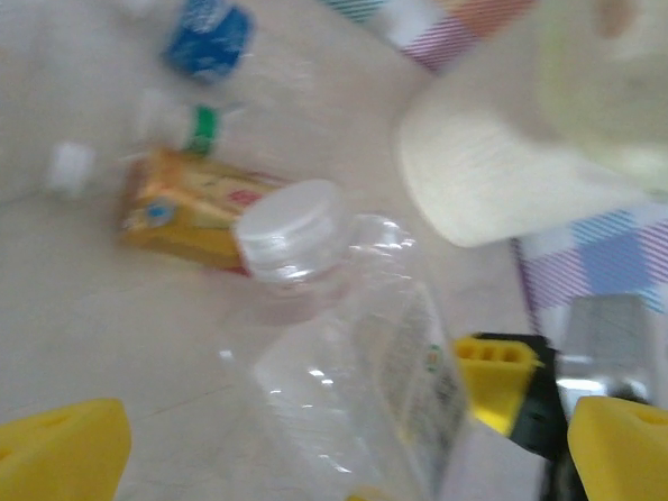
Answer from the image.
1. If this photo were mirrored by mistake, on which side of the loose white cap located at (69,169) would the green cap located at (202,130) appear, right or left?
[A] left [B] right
[A]
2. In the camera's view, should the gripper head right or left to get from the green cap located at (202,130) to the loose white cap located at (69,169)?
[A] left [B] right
[A]
